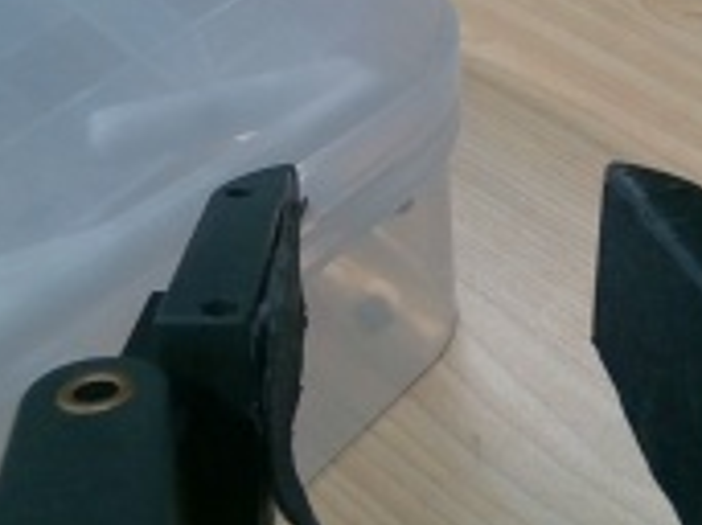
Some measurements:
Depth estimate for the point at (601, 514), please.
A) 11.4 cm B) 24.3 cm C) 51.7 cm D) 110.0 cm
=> B
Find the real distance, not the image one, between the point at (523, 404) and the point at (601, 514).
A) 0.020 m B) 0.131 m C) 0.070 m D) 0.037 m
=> D
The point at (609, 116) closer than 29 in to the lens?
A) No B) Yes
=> B
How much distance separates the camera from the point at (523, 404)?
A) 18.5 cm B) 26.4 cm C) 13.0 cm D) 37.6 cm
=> B
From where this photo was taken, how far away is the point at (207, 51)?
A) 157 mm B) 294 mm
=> A
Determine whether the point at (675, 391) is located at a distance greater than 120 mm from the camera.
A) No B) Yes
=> A
